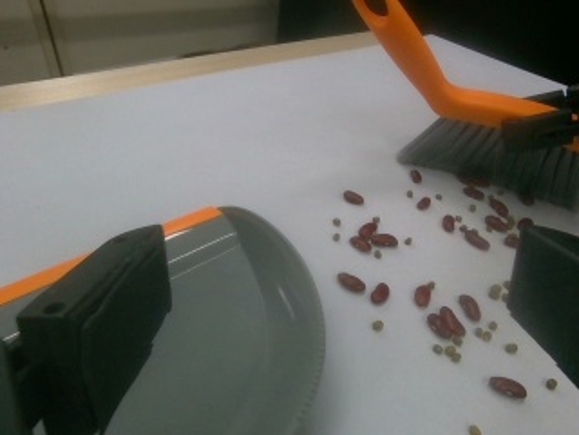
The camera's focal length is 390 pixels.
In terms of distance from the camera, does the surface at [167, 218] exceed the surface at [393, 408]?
Yes.

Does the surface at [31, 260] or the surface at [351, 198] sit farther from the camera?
surface at [351, 198]

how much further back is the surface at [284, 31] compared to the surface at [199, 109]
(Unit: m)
1.226

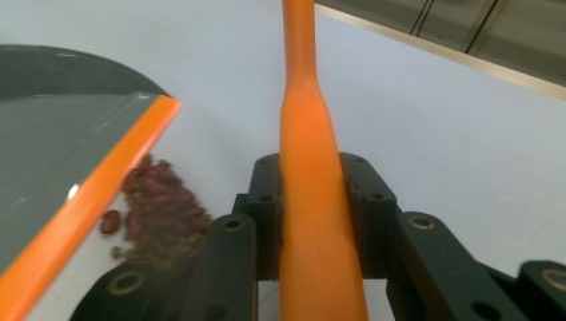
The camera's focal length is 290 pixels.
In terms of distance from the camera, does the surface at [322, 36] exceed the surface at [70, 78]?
Yes.

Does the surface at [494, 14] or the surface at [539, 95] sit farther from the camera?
surface at [494, 14]

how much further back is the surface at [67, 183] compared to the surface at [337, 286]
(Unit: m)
0.098

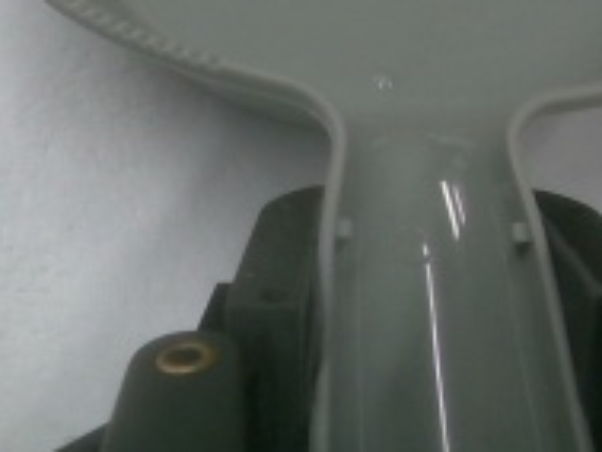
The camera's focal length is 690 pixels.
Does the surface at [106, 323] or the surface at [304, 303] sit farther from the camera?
surface at [106, 323]

